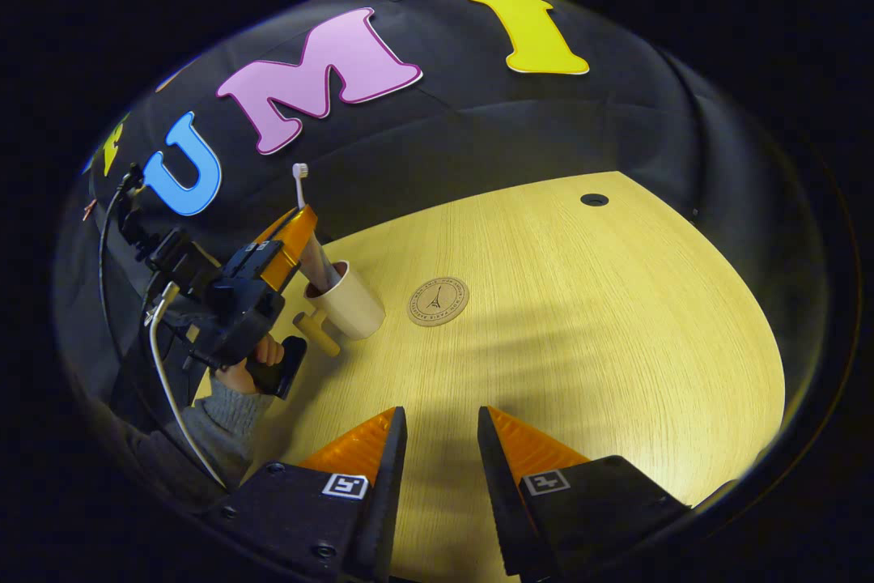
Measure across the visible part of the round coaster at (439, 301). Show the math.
Real size: about 9.3 cm
Opposite edges: (411, 318), (465, 285)
Apparent size = sqrt((465 - 411)^2 + (318 - 285)^2) = 63 px
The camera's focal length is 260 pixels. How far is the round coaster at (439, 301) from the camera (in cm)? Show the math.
Depth = focal length * real size / apparent size = 260 * 9.3 / 63 = 38.4 cm
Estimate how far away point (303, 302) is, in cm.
52.0
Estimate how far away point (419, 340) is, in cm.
32.8
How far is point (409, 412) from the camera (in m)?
0.258
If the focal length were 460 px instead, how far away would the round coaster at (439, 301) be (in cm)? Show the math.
Depth = focal length * real size / apparent size = 460 * 9.3 / 63 = 67.9 cm
